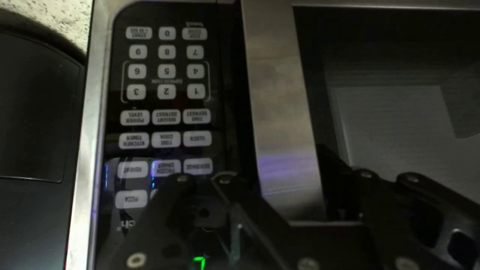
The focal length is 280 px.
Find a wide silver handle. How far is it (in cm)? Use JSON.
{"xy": [275, 74], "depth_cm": 14.9}
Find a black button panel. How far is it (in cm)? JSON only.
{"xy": [167, 101], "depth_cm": 17.5}
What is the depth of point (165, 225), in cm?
9.2
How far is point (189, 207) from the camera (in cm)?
10.4
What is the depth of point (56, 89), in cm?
28.2
